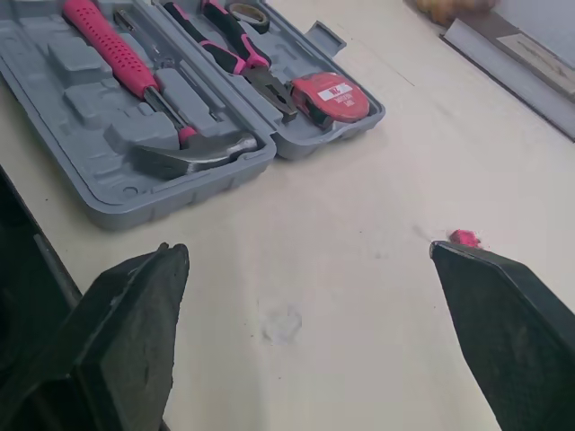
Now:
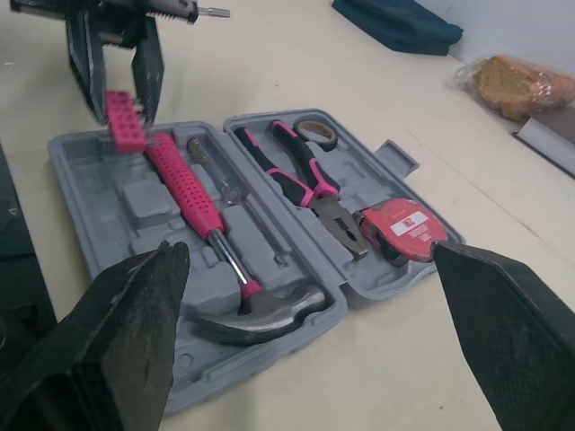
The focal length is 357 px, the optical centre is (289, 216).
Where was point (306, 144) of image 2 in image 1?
[238, 22]
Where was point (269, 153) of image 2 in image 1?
[201, 30]
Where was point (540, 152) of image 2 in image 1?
[462, 52]
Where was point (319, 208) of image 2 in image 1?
[251, 76]
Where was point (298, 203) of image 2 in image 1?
[231, 71]
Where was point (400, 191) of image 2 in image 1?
[328, 68]
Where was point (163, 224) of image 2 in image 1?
[96, 83]
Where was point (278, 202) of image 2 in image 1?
[211, 68]
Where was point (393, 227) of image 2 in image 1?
[320, 94]
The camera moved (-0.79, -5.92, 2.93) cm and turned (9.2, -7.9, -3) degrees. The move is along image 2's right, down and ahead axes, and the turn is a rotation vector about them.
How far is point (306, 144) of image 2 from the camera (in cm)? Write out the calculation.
Same point in image 1: (238, 22)
Lens distortion: small
With the camera's turn undone = (238, 22) rotated by (-9.2, 7.9, 3) degrees = (297, 91)
Parallax in y = 91 - 144 = -53 px
Pixels from centre = 91 - 216 = -125 px
Depth = (focal length * move down - pixels from centre * move ahead) / parallax = (357 * (-5.92) - (-125) * 2.93) / (-53) = (-2113.44 - (-366.25)) / (-53) = -1747.19 / (-53) = 33.0 cm
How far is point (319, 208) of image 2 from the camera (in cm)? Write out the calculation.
Same point in image 1: (251, 76)
Lens distortion: small
With the camera's turn undone = (251, 76) rotated by (-9.2, 7.9, 3) degrees = (307, 139)
Parallax in y = 139 - 208 = -69 px
Pixels from centre = 139 - 216 = -77 px
Depth = (focal length * move down - pixels from centre * move ahead) / parallax = (357 * (-5.92) - (-77) * 2.93) / (-69) = (-2113.44 - (-225.61)) / (-69) = -1887.83 / (-69) = 27.4 cm
